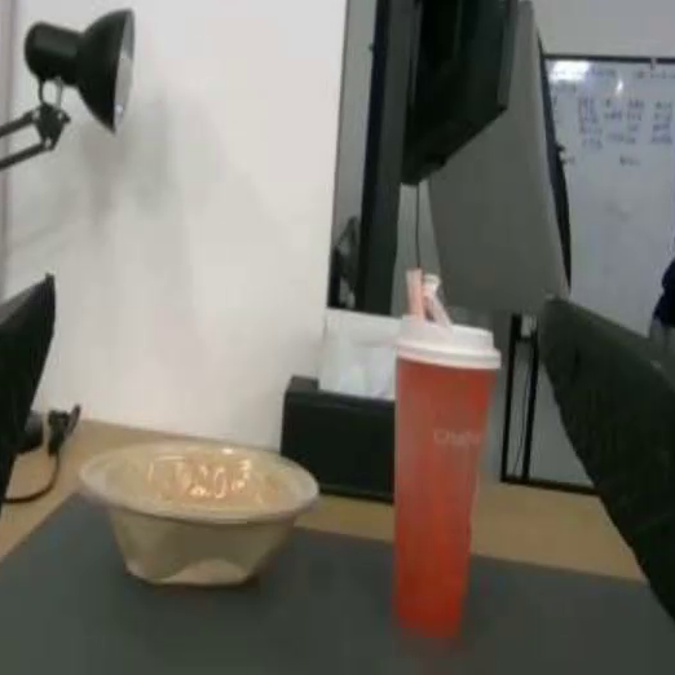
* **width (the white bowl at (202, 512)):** 15.9 cm
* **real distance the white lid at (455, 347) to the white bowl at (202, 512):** 22.2 cm
